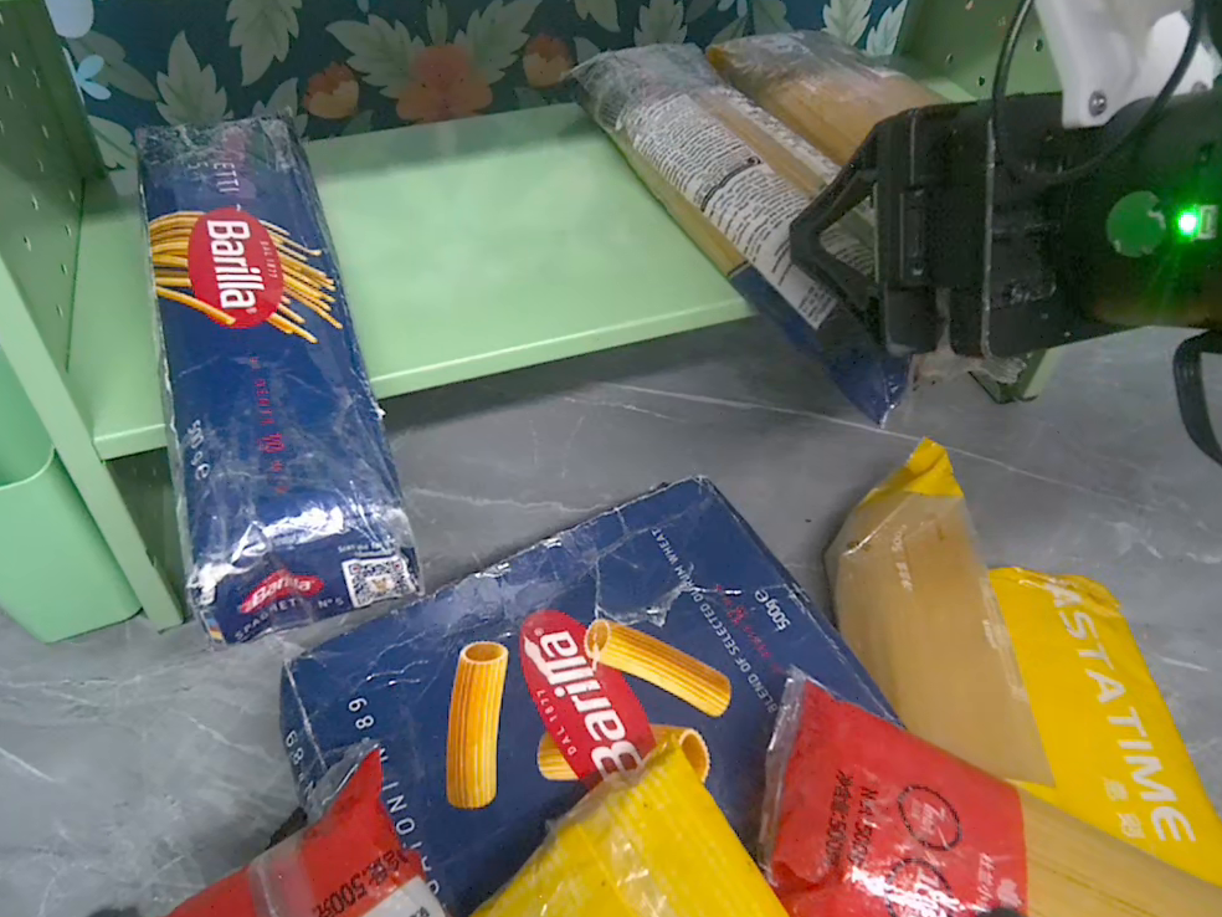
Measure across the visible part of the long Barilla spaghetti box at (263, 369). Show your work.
True size ≈ 6.3 cm
Edge pixels: (165, 391), (358, 348)
Size in pixels = √((358 - 165)² + (391 - 348)²) = 198 px
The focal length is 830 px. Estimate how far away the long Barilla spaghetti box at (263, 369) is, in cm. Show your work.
Distance = focal length × true size / size in pixels = 830 × 6.3 / 198 = 26.4 cm
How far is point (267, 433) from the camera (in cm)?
25.4
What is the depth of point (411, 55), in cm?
57.8
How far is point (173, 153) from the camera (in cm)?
37.1
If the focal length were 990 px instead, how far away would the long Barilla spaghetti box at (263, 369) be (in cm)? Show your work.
Distance = focal length × true size / size in pixels = 990 × 6.3 / 198 = 31.5 cm
